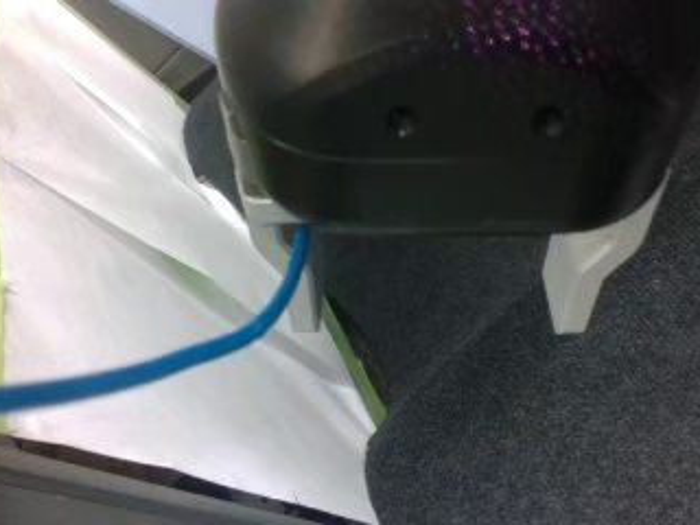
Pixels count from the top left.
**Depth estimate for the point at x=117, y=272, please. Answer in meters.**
About 0.428 meters

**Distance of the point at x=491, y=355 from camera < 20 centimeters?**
No

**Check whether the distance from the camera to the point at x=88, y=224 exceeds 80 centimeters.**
No

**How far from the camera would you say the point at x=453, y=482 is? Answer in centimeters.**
About 47.4 centimeters

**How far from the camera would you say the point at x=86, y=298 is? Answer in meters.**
About 0.377 meters

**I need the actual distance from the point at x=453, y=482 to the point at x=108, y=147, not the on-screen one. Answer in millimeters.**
About 402 millimeters

